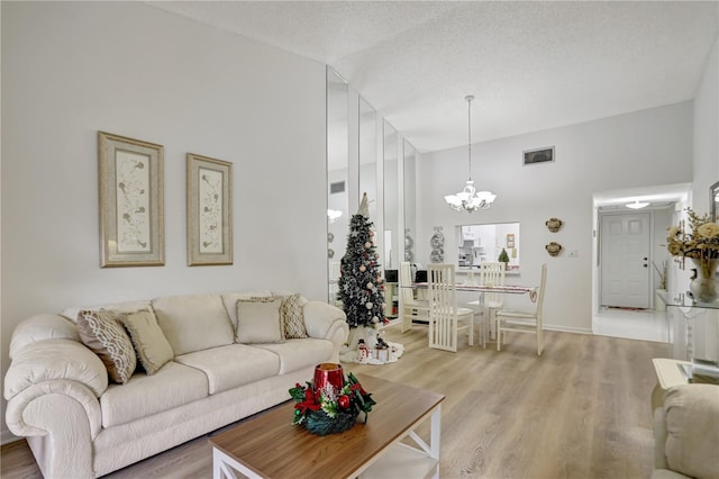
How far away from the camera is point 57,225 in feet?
8.05

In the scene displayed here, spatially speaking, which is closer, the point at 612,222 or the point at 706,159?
the point at 706,159

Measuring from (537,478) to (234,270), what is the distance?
2.97m

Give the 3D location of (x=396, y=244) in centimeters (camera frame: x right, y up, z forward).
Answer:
(67, -9, 629)

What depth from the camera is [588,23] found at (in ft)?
10.5

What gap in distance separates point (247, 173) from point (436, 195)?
4397 millimetres

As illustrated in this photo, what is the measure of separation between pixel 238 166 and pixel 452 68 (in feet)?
8.86

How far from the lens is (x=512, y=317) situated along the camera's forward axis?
451 cm

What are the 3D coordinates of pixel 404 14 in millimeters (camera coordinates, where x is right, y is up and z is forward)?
(416, 2059, 3150)

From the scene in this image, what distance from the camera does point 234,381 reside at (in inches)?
96.0

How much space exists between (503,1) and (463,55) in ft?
2.67

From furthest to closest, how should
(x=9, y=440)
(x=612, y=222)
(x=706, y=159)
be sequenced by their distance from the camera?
(x=612, y=222) → (x=706, y=159) → (x=9, y=440)

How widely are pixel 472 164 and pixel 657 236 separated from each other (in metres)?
4.73

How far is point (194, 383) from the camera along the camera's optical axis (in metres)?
2.24

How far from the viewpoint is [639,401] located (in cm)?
295

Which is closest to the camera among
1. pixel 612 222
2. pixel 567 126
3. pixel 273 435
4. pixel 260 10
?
pixel 273 435

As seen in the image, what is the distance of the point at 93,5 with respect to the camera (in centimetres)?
263

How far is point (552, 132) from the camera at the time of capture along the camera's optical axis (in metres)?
5.80

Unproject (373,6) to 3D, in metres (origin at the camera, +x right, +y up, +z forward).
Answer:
(0.12, 2.06, 3.05)

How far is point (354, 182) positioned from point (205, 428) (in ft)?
12.1

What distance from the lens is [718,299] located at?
2.05 m

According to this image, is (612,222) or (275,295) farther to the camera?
(612,222)

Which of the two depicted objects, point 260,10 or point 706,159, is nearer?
point 260,10
